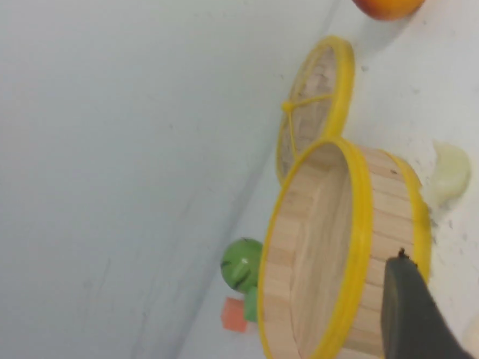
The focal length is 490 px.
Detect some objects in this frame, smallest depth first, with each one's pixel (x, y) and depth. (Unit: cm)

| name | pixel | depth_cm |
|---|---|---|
| garlic clove | [450, 178] | 36.1 |
| bamboo steamer basket | [345, 208] | 48.5 |
| bamboo steamer lid | [317, 106] | 63.9 |
| green toy | [250, 300] | 68.8 |
| green toy | [240, 262] | 68.9 |
| red block | [232, 315] | 77.2 |

